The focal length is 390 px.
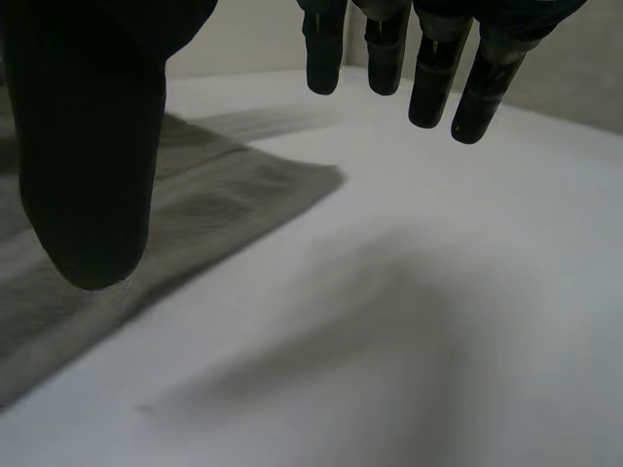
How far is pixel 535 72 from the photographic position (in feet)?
1.989

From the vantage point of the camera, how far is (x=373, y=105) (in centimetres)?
61.1

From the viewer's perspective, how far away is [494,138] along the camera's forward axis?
505mm

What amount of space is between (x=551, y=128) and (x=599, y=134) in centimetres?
6.4

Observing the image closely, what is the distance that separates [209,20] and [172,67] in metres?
0.101

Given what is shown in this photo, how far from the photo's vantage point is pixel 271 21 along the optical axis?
0.726 meters

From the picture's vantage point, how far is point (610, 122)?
552mm

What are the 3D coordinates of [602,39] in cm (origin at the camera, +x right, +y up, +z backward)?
(41.2, 26.8, -53.3)

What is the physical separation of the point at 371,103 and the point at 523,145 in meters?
0.236

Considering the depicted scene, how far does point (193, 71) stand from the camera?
67.2cm

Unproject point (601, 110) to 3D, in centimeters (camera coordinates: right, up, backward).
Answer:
(43.0, 17.6, -55.7)

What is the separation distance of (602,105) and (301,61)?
1.775 ft

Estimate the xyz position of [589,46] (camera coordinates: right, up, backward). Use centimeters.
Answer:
(40.4, 26.4, -54.5)

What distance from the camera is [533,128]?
555 millimetres

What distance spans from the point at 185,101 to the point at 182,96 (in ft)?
0.103

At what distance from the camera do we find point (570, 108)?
1.914ft

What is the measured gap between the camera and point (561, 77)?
0.582 meters

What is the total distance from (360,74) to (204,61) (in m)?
0.317
